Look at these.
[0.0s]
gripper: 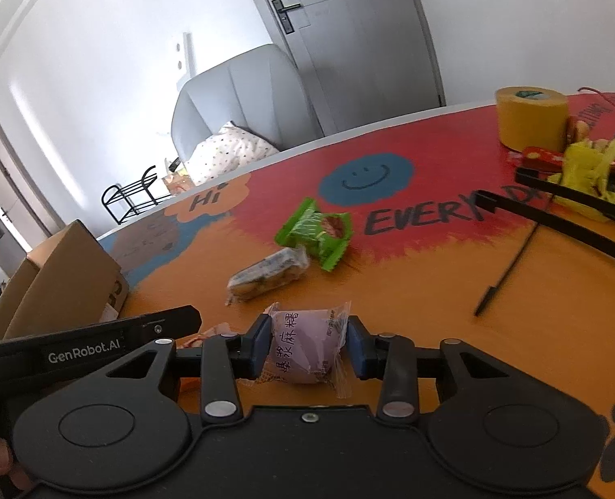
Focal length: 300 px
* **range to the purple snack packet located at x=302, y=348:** 13 centimeters
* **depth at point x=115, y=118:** 169 centimeters
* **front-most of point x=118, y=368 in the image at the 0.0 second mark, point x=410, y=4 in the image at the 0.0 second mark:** point x=118, y=368 in the image at the 0.0 second mark
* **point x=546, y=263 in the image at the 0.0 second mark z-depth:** 14 centimeters
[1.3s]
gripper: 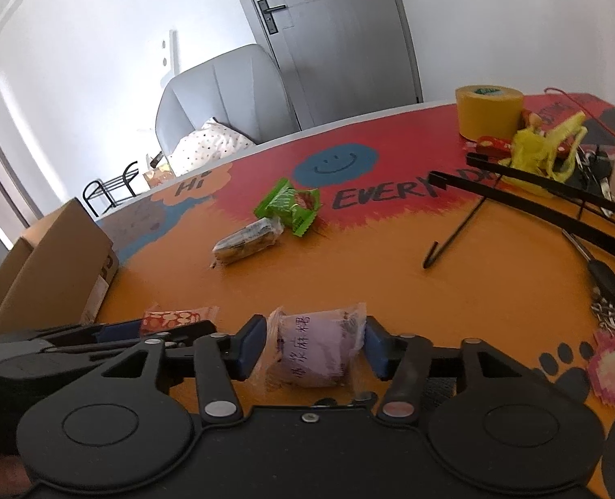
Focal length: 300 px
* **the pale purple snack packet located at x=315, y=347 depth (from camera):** 12 centimeters
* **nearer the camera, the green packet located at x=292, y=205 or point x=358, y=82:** the green packet located at x=292, y=205
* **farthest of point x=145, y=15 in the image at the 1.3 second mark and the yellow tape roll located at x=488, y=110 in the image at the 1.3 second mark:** point x=145, y=15 in the image at the 1.3 second mark
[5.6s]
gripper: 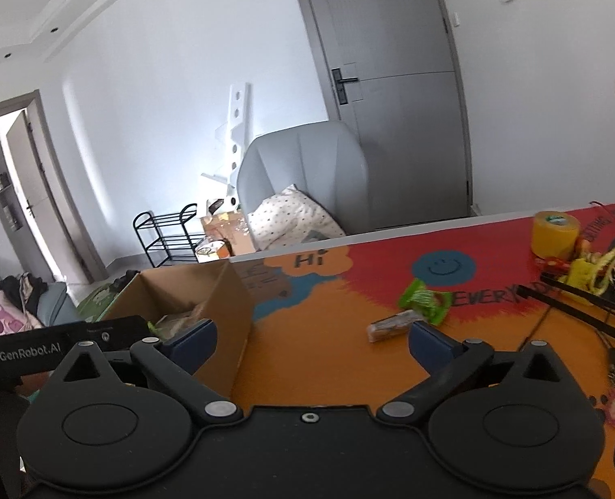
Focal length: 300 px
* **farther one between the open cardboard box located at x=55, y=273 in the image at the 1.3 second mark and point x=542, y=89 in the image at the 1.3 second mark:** point x=542, y=89 in the image at the 1.3 second mark
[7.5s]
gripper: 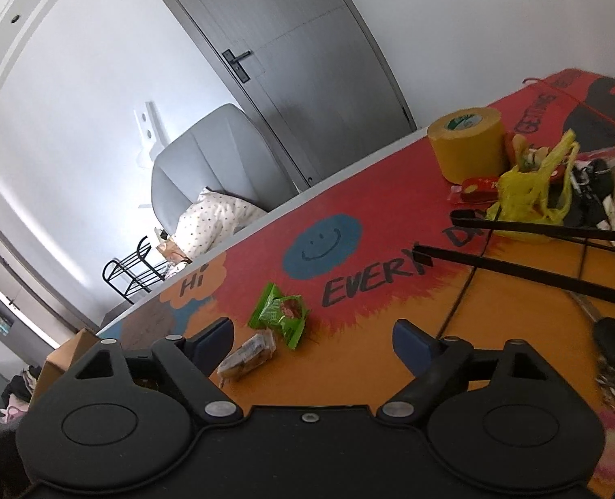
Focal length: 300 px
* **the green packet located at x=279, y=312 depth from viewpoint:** 24 centimeters
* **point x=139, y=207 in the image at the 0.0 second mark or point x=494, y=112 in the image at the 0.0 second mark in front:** point x=494, y=112 in the image at the 0.0 second mark
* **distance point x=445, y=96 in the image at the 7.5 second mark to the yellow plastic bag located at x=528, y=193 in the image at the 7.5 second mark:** 114 centimeters
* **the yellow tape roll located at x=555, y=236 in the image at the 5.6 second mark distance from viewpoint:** 31 centimeters
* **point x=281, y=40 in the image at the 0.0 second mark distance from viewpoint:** 140 centimeters
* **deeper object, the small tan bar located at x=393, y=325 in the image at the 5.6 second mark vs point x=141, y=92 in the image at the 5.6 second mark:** point x=141, y=92 in the image at the 5.6 second mark
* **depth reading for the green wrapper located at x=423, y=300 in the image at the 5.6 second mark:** 32 centimeters
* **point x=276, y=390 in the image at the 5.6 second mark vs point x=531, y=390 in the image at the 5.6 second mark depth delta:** 24 centimeters
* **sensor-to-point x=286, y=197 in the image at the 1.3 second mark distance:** 24 centimeters
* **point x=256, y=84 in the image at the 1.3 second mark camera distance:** 83 centimeters
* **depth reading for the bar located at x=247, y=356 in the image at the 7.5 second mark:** 23 centimeters
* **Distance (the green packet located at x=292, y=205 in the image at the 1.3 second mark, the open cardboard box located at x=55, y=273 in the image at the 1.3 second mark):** 23 centimeters
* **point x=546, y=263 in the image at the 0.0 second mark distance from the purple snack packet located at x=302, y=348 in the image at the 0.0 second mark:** 15 centimeters
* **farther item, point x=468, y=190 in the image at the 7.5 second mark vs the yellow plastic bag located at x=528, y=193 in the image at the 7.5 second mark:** point x=468, y=190 in the image at the 7.5 second mark
